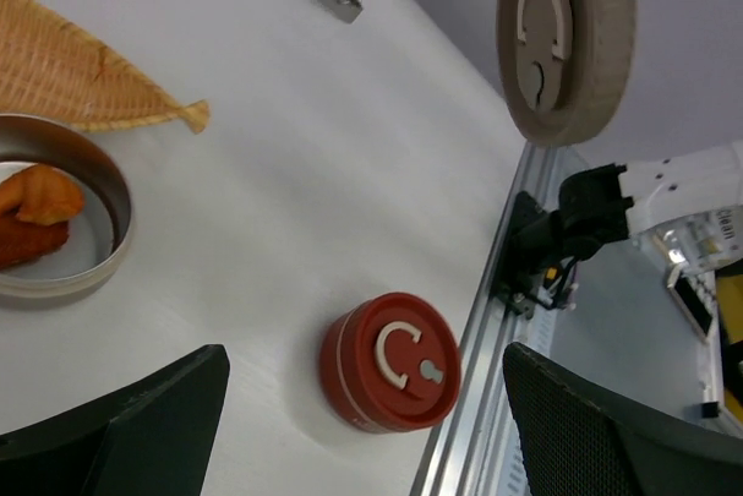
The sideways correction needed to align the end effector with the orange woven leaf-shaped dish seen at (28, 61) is 0.243 meters left.
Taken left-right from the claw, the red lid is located 0.036 meters right.
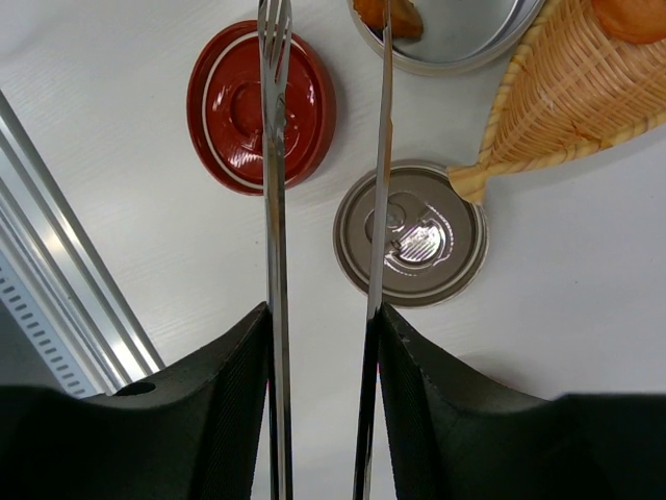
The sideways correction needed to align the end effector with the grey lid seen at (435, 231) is 0.083 meters right.
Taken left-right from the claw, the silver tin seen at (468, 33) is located 0.094 meters right.
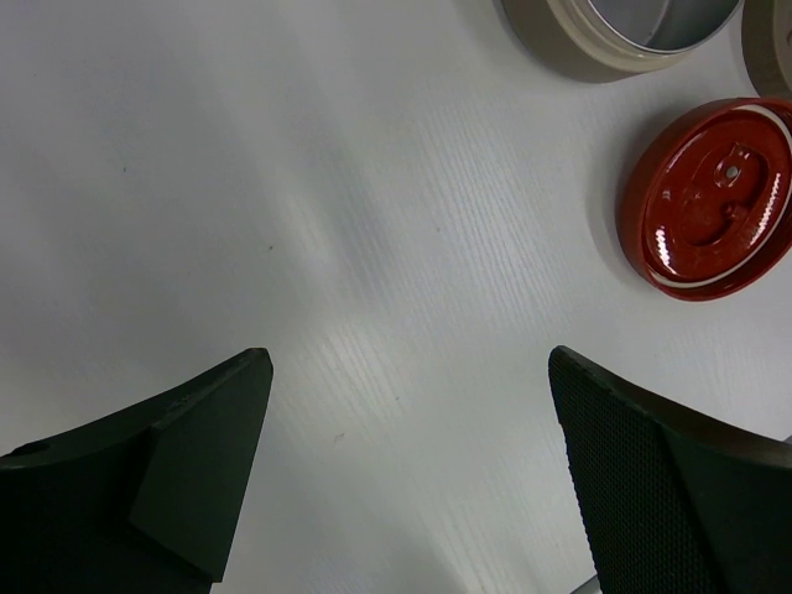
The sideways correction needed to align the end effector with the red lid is 0.180 meters right.
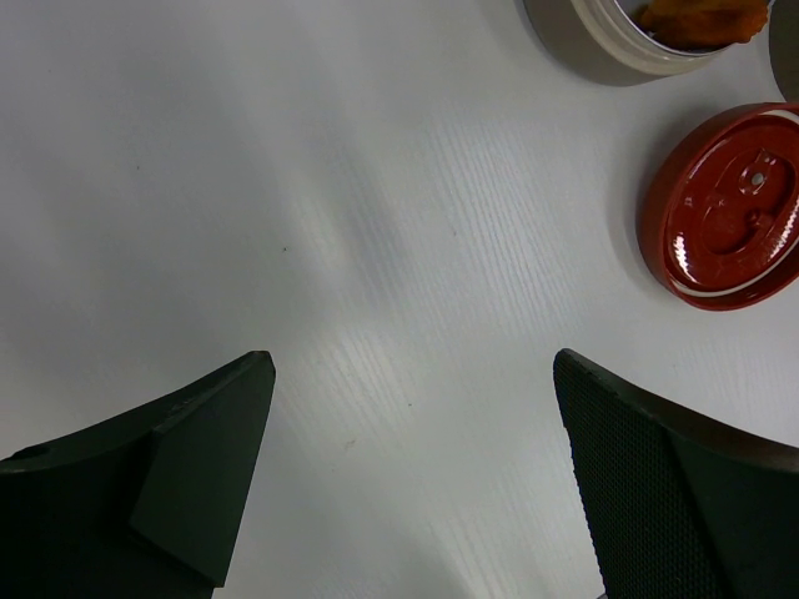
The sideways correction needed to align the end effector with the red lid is 0.181 meters right.
